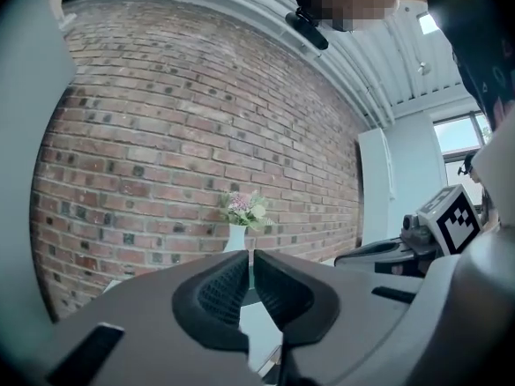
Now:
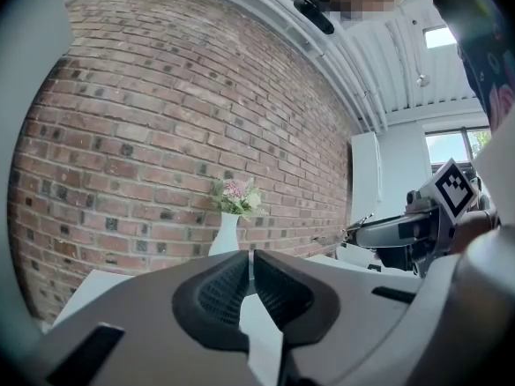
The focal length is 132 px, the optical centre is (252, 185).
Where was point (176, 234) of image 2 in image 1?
[189, 246]
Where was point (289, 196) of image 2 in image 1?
[297, 203]
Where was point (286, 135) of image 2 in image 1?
[289, 142]
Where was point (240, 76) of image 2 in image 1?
[239, 89]
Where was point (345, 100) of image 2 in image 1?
[348, 98]
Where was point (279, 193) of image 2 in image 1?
[286, 200]
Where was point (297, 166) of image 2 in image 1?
[303, 171]
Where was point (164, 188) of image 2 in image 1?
[175, 203]
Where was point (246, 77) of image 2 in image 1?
[245, 90]
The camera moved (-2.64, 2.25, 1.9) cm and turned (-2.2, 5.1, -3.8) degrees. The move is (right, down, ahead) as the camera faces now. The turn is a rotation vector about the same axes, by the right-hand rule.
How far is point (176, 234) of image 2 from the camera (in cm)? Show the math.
Same point in image 1: (189, 246)
Lens distortion: too large to triangulate
Depth: about 41.5 cm
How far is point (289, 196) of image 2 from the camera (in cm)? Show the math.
Same point in image 1: (297, 203)
Lens distortion: small
With the camera's turn undone = (297, 203) rotated by (2.2, -5.1, 3.8) degrees = (283, 200)
Disparity in x = 283 - 289 = -6 px, too small to triangulate
Depth: about 74.2 cm
